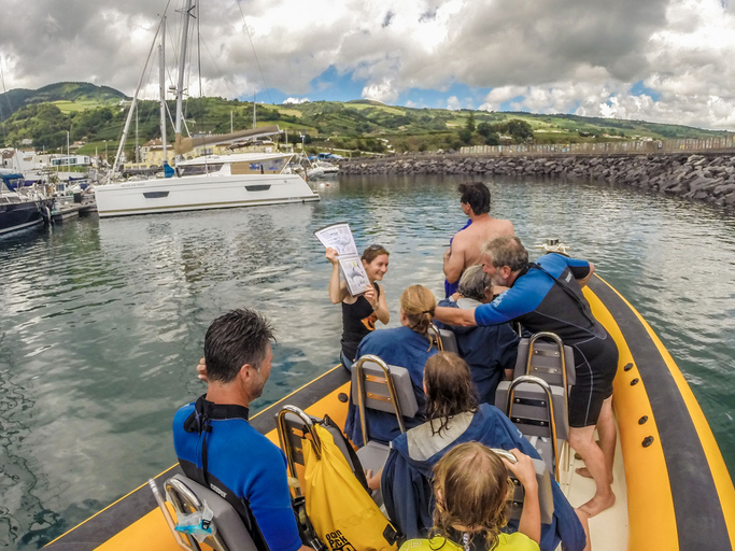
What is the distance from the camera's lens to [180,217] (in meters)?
28.5

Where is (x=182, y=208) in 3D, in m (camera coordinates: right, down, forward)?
(-11.49, -4.18, 30.87)

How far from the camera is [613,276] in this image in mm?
12249

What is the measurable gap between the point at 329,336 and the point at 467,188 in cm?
444

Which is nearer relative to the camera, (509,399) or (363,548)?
(363,548)

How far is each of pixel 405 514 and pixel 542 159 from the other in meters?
61.7

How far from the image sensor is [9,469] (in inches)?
208

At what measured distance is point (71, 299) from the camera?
1178 centimetres

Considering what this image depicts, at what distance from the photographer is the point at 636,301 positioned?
1015cm

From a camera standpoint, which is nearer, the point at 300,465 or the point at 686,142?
the point at 300,465

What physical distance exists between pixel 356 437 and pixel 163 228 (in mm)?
23502

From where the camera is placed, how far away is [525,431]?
10.9 ft

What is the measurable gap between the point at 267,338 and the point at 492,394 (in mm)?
2278

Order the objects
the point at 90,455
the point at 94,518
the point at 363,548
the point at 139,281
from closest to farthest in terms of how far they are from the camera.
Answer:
1. the point at 363,548
2. the point at 94,518
3. the point at 90,455
4. the point at 139,281

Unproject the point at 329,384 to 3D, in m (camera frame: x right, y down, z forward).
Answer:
(-0.34, 0.97, 4.45)

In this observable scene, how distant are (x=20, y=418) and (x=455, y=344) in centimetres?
583

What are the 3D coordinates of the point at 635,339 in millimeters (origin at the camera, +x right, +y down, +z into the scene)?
(2736, 654, 5193)

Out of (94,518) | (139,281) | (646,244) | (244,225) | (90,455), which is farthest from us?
(244,225)

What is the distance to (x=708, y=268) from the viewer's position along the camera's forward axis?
12.7 m

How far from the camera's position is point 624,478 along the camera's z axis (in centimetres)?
388

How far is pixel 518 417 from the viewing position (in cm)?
328

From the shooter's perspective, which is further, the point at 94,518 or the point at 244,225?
the point at 244,225

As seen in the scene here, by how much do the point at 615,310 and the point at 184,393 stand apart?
5.69 metres
